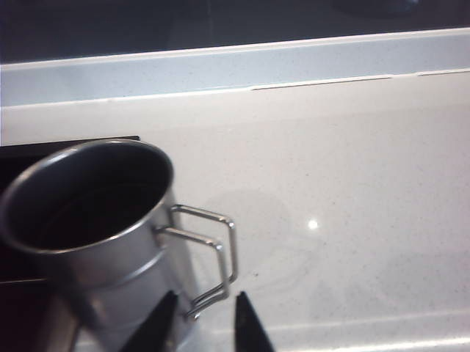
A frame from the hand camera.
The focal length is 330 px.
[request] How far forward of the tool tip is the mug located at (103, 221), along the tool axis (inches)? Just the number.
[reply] 3.5
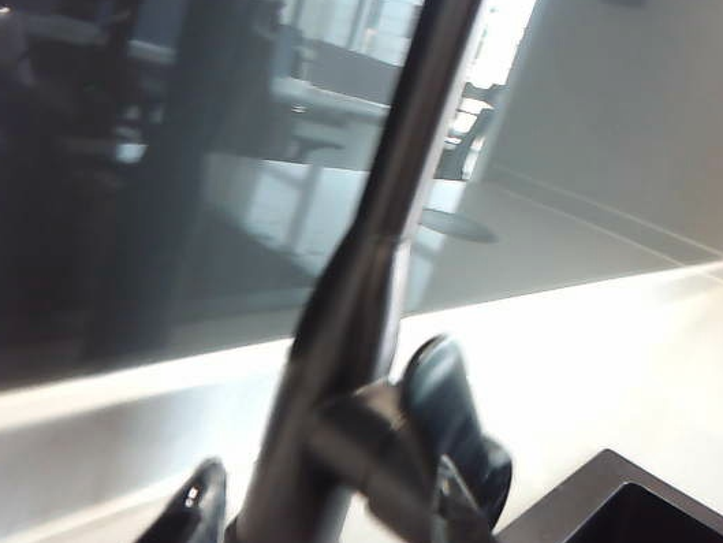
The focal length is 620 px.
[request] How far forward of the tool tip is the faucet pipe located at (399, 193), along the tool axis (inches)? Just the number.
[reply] 5.4
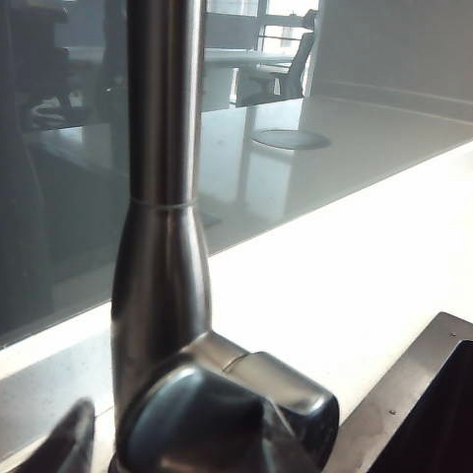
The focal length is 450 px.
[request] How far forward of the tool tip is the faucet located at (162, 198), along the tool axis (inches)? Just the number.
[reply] 3.1
